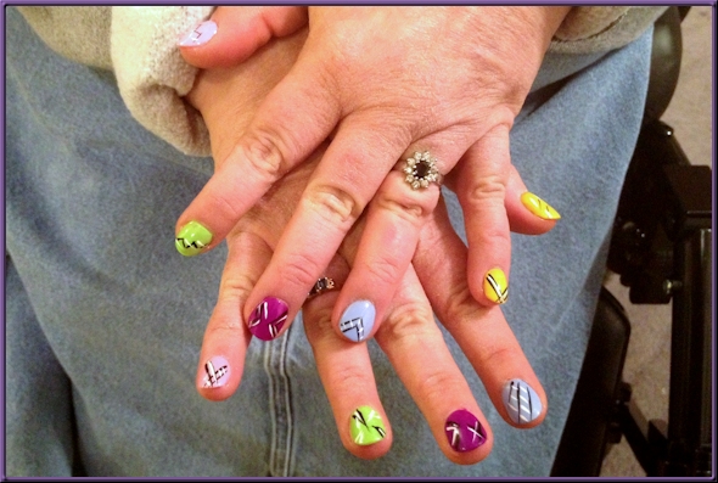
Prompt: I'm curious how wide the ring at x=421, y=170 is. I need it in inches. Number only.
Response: 0.6

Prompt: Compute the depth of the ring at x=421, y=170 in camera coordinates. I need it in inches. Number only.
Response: 12.3

